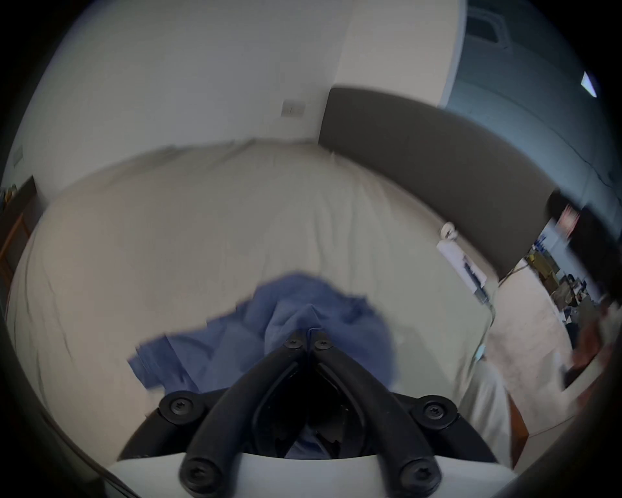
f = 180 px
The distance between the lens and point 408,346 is 277 mm.
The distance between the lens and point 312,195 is 590 mm.
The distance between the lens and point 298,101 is 1028 mm.
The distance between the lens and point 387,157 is 861 mm.
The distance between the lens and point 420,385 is 224 mm.
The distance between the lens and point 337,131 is 1087 mm.
